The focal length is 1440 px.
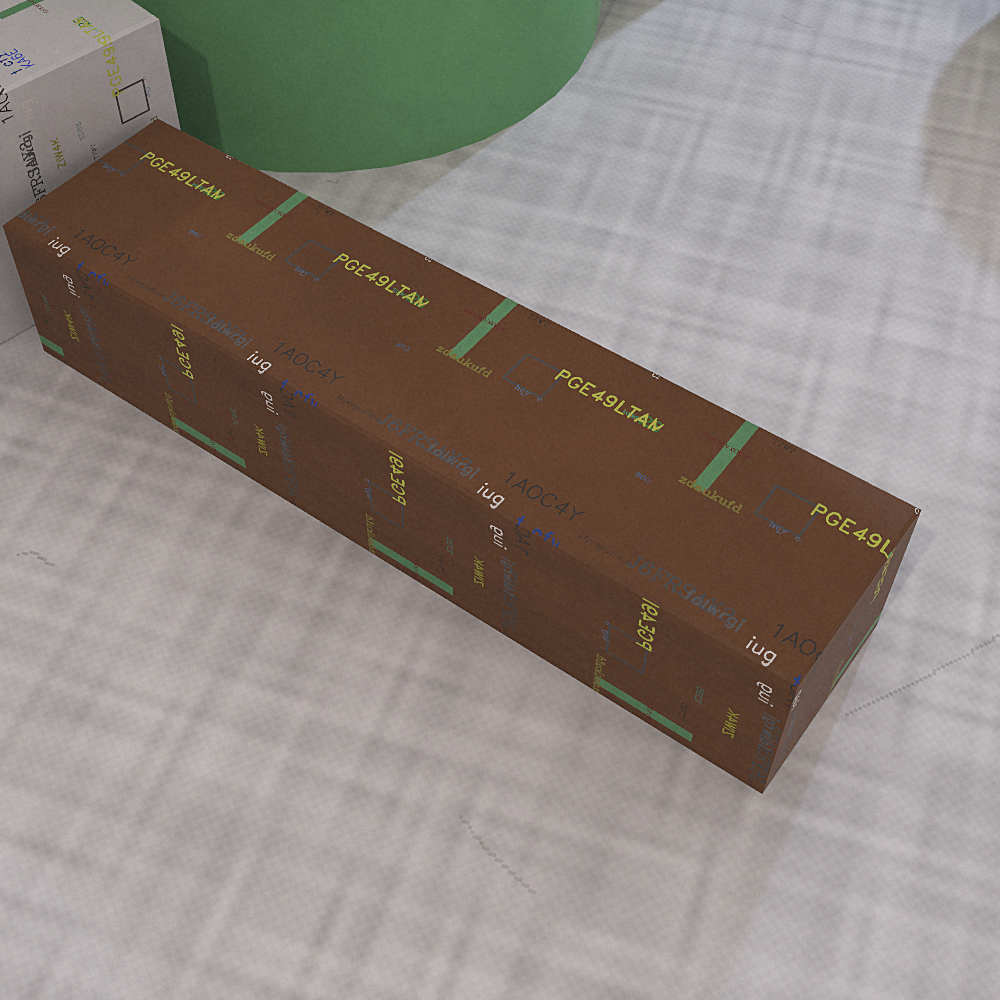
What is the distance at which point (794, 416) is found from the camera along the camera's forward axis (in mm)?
333

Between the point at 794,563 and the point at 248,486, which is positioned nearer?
the point at 794,563

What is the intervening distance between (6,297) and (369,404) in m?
0.110

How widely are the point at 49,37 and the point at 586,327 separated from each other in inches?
5.45

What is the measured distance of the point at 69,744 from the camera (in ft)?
0.909

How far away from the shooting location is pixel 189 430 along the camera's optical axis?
1.054 feet

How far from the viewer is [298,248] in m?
0.307

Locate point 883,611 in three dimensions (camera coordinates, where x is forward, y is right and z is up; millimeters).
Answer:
(299, 80, -23)

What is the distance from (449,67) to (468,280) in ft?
0.313

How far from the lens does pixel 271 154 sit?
0.381 meters

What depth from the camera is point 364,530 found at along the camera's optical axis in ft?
0.987

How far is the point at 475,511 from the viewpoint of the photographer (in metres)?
0.268

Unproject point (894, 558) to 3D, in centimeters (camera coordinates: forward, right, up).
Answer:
(26.7, 7.3, -1.1)

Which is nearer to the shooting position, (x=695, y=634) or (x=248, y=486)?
(x=695, y=634)

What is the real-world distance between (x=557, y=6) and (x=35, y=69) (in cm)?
14.3

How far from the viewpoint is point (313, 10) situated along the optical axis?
34.7 centimetres

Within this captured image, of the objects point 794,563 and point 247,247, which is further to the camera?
point 247,247
